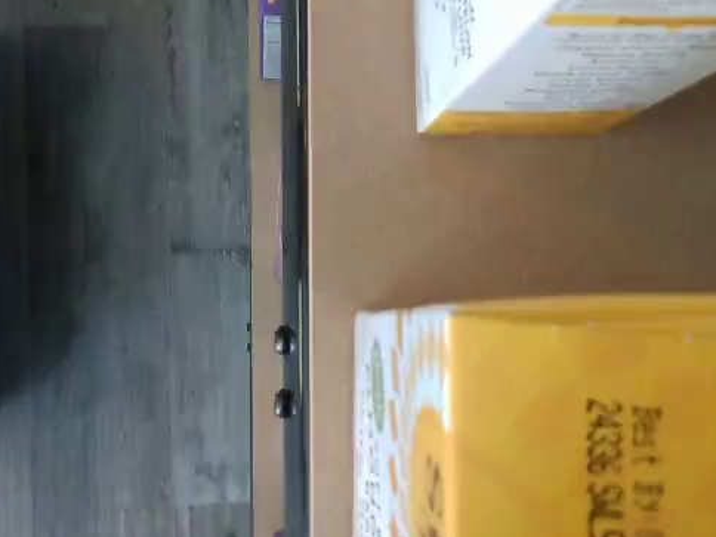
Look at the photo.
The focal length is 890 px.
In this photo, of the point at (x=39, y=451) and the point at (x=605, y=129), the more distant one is the point at (x=39, y=451).
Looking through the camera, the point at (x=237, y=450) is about 950 mm away.
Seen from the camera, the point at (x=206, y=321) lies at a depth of 954 mm.
